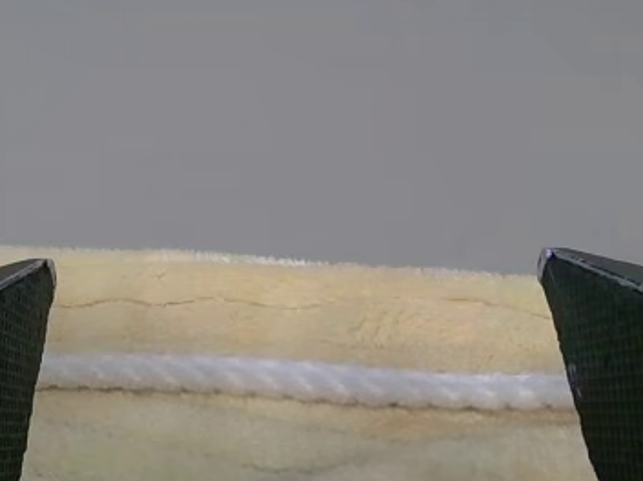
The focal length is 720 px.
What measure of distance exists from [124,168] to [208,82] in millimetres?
73

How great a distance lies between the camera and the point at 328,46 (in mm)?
329

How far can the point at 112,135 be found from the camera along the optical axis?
0.863 ft

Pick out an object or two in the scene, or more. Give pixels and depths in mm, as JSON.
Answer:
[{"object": "hem", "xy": [294, 378], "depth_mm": 161}]

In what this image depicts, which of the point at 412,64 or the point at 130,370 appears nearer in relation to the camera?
the point at 130,370

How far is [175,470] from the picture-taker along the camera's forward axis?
5.58 inches

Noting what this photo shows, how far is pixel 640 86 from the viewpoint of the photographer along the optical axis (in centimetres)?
28.4

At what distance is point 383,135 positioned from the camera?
0.844 feet

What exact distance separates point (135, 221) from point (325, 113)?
0.299ft

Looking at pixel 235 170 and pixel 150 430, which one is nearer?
pixel 150 430

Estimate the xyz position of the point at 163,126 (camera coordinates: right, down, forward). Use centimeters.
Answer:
(-6.0, -4.4, 26.9)

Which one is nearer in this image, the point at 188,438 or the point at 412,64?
the point at 188,438

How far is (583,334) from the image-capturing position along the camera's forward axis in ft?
0.319

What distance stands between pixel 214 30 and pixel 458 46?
0.118m

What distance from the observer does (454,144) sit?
251 millimetres

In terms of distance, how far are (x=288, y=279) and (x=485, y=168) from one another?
85mm

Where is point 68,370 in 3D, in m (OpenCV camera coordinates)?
(-0.059, 0.030, 0.162)

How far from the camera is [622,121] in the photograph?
0.263 m
